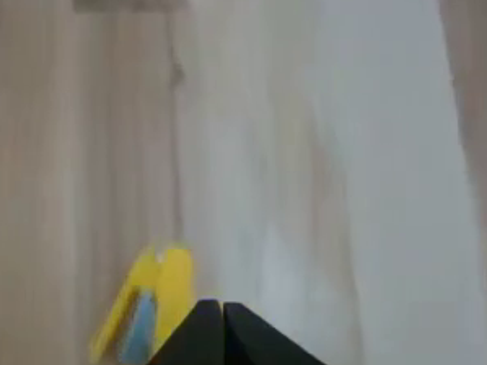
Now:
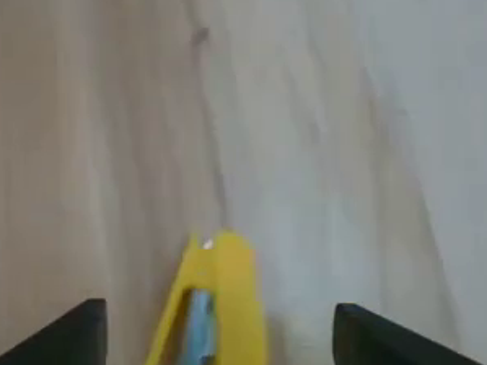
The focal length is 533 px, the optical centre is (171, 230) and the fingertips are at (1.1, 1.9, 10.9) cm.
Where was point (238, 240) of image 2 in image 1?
[183, 253]
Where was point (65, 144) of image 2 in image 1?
[49, 152]
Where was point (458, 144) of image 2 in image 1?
[385, 193]
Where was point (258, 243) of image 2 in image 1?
[204, 256]
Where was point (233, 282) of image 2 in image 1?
[173, 288]
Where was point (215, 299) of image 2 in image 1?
[156, 300]
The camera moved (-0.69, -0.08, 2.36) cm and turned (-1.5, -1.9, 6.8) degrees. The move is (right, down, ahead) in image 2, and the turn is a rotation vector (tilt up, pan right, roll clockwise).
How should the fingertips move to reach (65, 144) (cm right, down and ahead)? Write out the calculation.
Match in image 1: (49, 152)
Lens distortion: small
With the camera's turn undone = (49, 152) rotated by (1.5, 1.9, -6.8) degrees = (58, 152)
Parallax in y = 152 − 144 = 8 px, too small to triangulate
Depth by eye ≈ 14.8 cm
Right of the camera = (x − centre x) × depth / focal length = (65 − 171) × 14.8 / 533 = -2.9 cm
Down from the camera = (y − centre y) × depth / focal length = (144 − 230) × 14.8 / 533 = -2.4 cm
From the fingertips = (right, down, depth) − fingertips = (-2.9, -2.4, 14.8) − (1.1, 1.9, 10.9) = (-4.0, -4.3, 3.9) cm
Between the fingers? no
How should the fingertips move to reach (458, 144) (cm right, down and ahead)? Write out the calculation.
Match in image 1: (385, 193)
Lens distortion: small
With the camera's turn undone = (385, 193) rotated by (1.5, 1.9, -6.8) degrees = (400, 152)
Parallax in x = 400 − 458 = -58 px
Pixels from centre = 400 − 171 = 229 px
Depth = (focal length × move right − pixels from centre × move ahead) / parallax = (533 × (-0.69) − 229 × 2.36) / (-58) = (-367.77 − 540.44) / (-58) = -908.21 / (-58) = 15.7 cm
Right of the camera = (x − centre x) × depth / focal length = (458 − 171) × 15.7 / 533 = 8.5 cm
Down from the camera = (y − centre y) × depth / focal length = (144 − 230) × 15.7 / 533 = -2.5 cm
From the fingertips = (right, down, depth) − fingertips = (8.5, -2.5, 15.7) − (1.1, 1.9, 10.9) = (7.4, -4.4, 4.8) cm
Between the fingers? no
